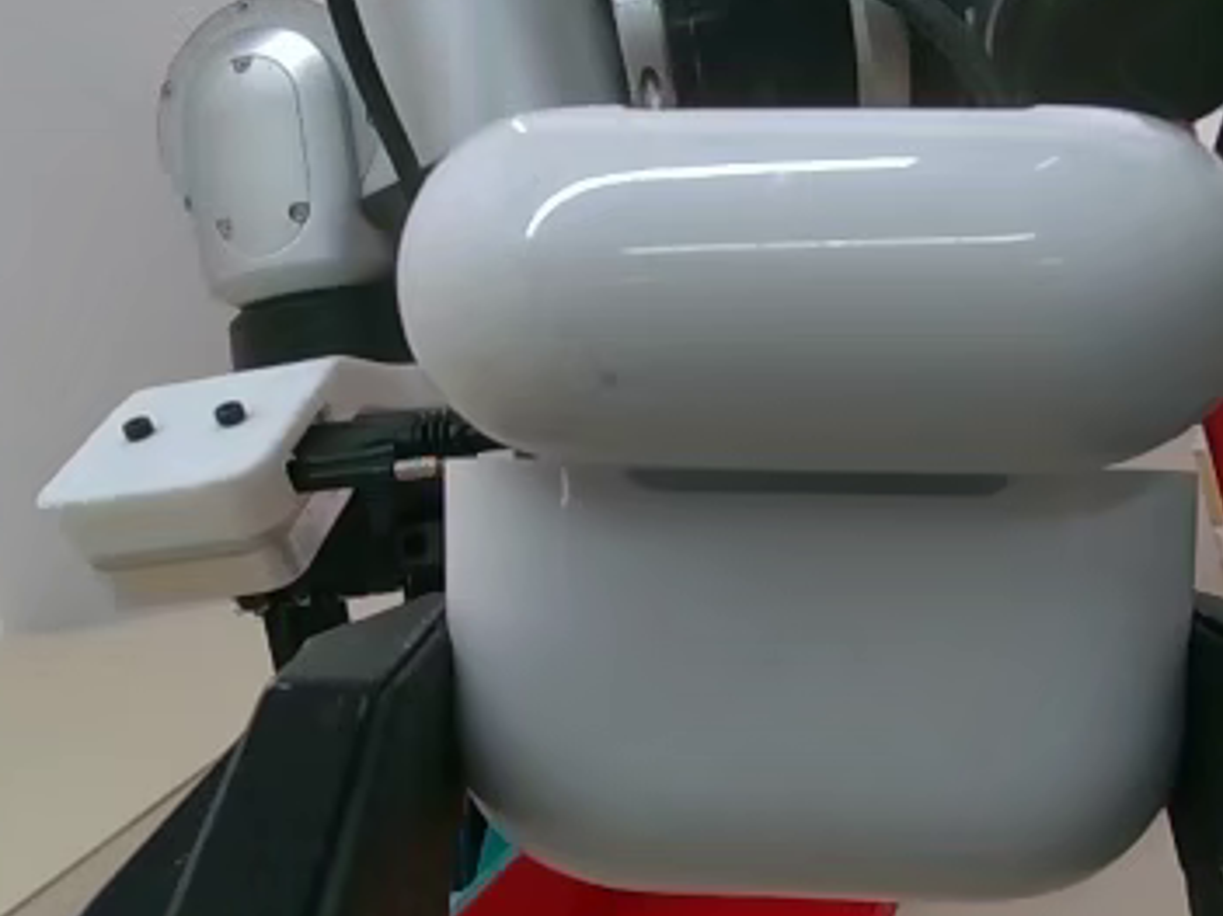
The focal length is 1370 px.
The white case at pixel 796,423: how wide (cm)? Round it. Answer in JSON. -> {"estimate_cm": 5}
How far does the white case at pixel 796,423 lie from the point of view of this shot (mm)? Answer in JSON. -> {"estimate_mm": 79}
